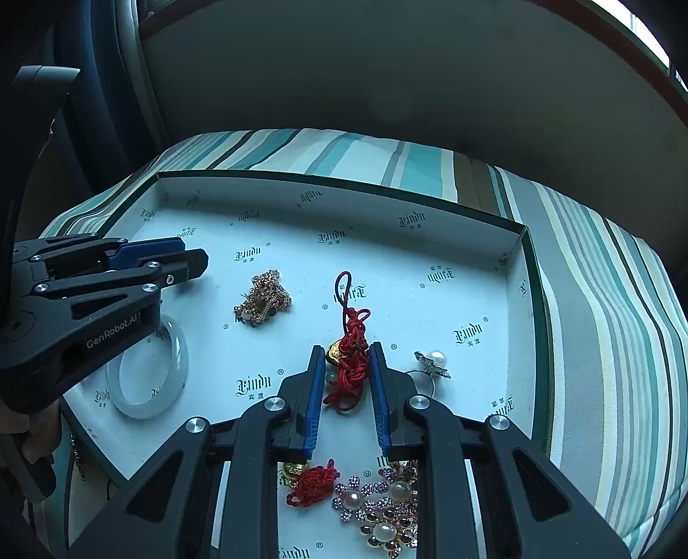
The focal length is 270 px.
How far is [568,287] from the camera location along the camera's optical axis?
0.166 metres

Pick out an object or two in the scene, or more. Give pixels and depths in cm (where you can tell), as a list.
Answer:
- red knotted charm (351, 353): 11.7 cm
- small red knot (312, 484): 8.5 cm
- pearl ring (432, 363)
- white bangle (148, 370)

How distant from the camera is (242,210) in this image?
0.202 m

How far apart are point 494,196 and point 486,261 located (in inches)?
5.32

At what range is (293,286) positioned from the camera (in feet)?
0.518

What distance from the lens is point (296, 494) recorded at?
86 millimetres

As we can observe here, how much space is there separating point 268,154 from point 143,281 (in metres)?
0.257

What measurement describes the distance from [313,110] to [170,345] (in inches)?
23.14

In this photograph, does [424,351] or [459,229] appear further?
[459,229]

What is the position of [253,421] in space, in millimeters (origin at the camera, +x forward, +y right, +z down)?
(68, -29, 40)

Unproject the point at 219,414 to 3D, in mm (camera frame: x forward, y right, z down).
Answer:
(112, -66, 65)

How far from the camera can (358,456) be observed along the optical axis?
0.103m

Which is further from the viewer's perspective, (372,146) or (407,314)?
(372,146)

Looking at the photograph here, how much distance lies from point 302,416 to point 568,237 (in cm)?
31.6

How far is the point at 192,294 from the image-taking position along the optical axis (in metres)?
0.155

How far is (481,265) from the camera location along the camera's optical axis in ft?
0.540

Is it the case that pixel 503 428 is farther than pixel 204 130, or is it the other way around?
pixel 204 130

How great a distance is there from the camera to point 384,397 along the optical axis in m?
0.084
